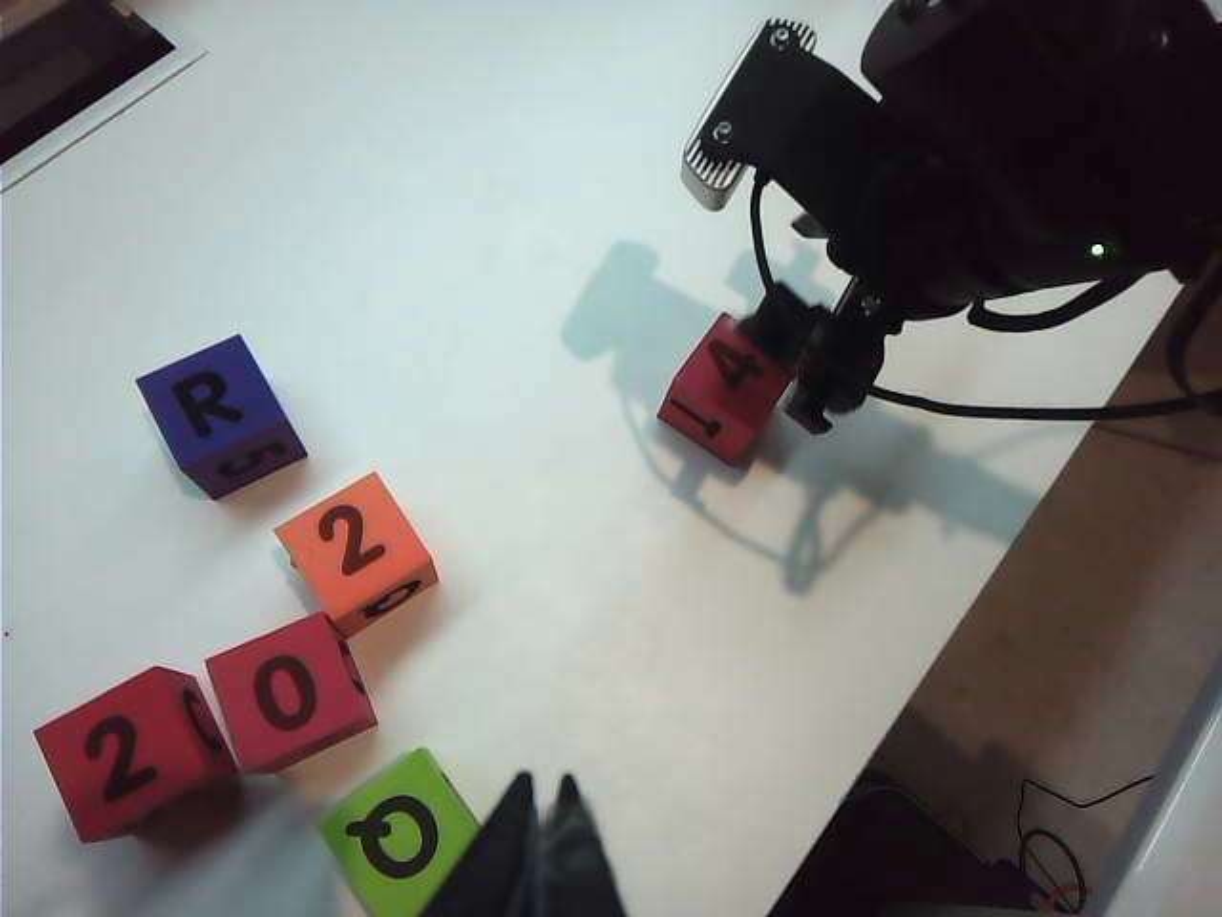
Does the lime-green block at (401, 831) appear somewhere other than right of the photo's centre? Yes
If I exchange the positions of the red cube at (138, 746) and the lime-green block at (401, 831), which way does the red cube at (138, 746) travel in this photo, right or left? Right
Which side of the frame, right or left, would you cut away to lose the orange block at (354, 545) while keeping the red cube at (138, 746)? Right
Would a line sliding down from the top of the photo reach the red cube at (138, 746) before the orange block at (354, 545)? No
